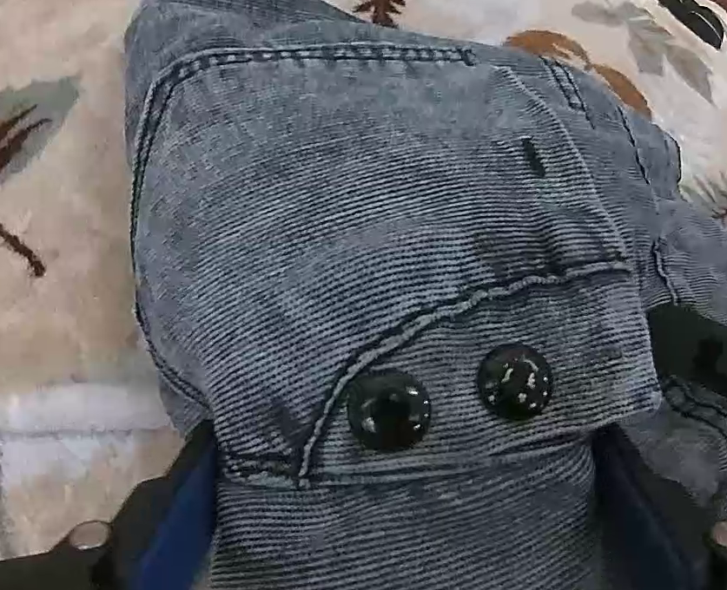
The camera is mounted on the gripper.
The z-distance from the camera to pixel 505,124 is 12 centimeters.
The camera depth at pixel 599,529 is 9 centimeters.
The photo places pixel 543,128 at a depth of 12 centimeters.
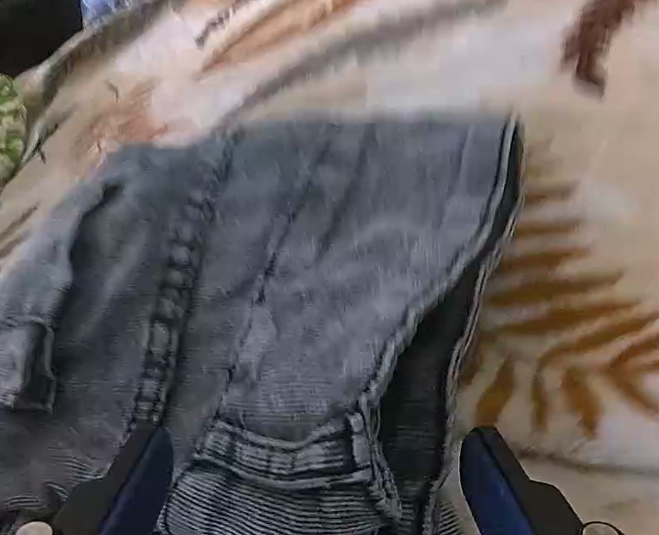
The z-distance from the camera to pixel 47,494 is 14 centimeters.
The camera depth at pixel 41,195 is 43 centimeters.
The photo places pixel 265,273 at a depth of 17 centimeters.
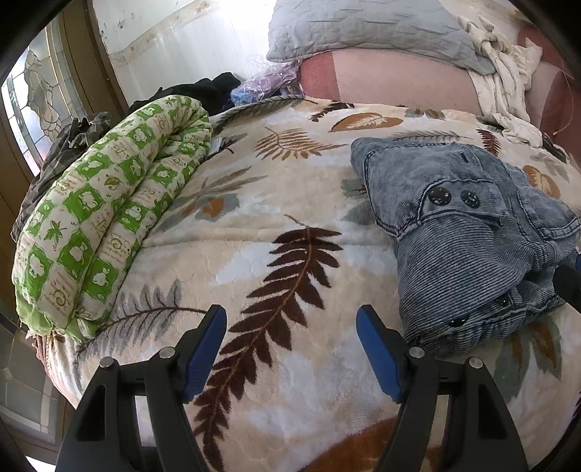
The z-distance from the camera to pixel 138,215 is 24 centimeters.
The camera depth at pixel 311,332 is 15 centimeters.
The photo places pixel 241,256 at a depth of 20 centimeters.
